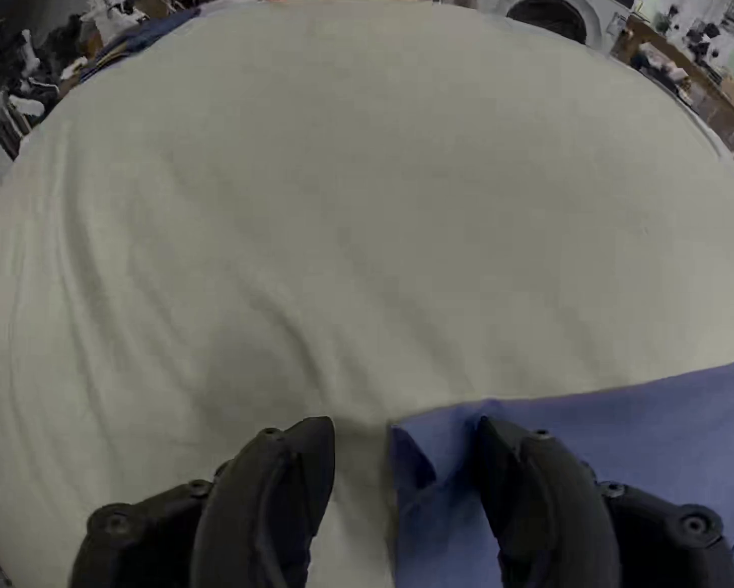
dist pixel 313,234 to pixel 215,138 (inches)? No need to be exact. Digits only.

5

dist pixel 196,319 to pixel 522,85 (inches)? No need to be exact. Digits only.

12

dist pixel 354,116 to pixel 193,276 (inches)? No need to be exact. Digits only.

6

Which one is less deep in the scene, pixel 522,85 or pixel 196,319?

pixel 196,319

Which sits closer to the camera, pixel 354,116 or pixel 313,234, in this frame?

pixel 313,234

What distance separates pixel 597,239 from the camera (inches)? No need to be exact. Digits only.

5

